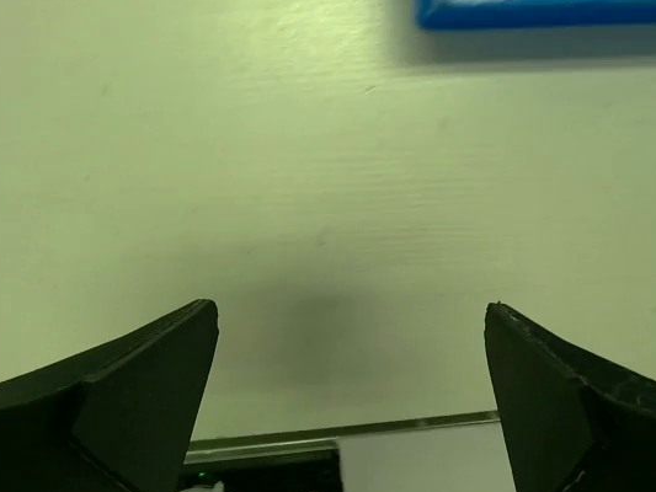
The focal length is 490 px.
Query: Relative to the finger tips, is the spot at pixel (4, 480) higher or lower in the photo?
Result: Lower.
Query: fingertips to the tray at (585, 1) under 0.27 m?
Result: Yep.
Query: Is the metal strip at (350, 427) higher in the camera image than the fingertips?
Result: Nope.
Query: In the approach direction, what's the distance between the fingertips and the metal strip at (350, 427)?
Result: ~43 mm.
